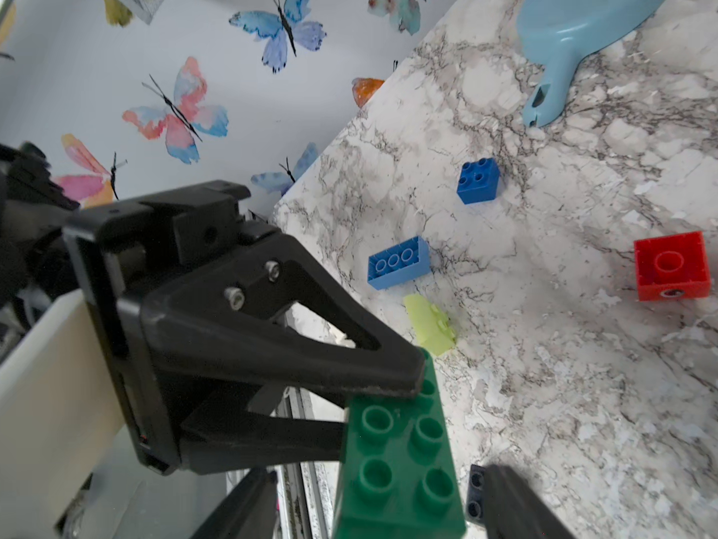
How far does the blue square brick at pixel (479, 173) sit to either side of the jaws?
Right by 98 millimetres.

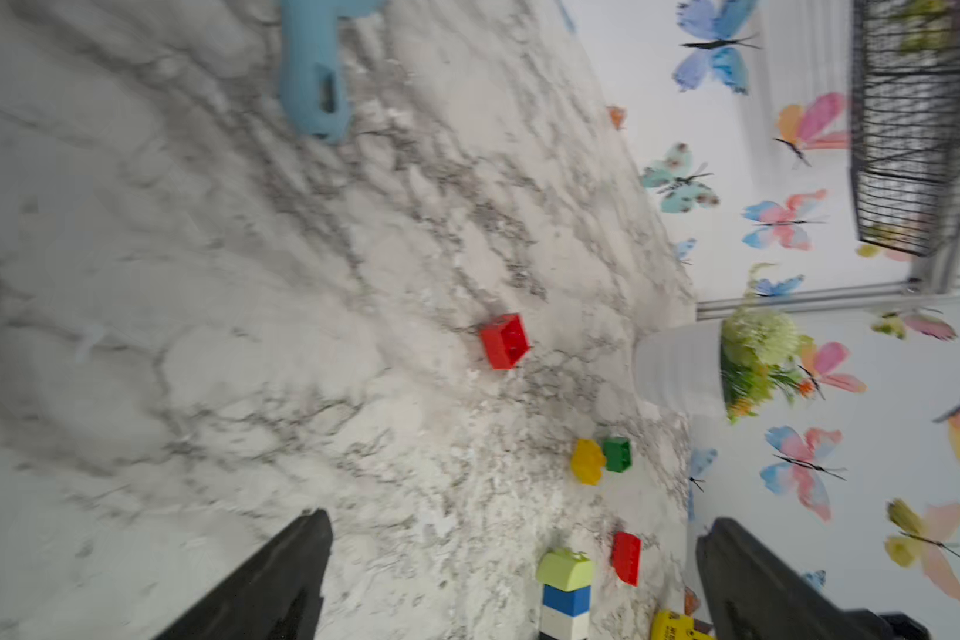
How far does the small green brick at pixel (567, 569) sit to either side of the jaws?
Right by 48 millimetres.

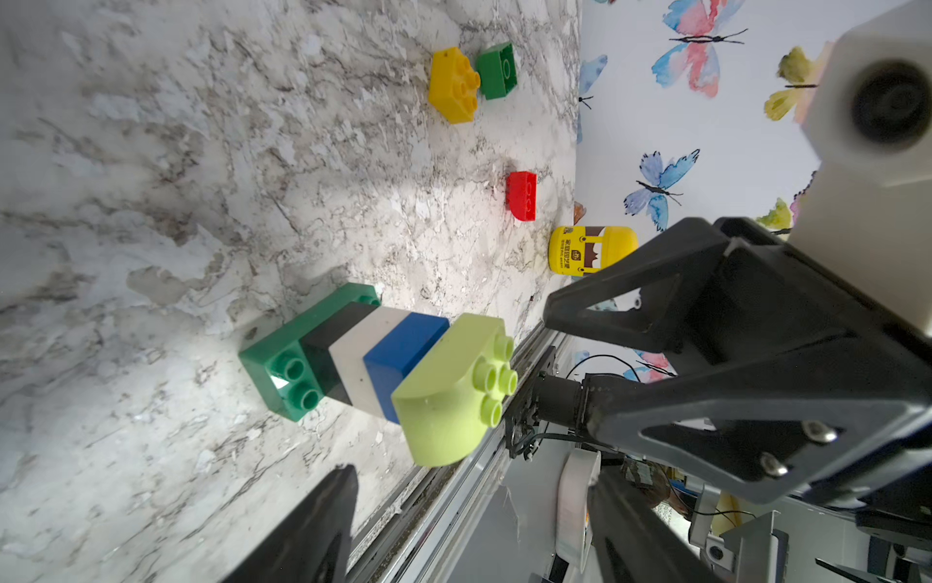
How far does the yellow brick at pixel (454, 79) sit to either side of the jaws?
Left by 10 millimetres.

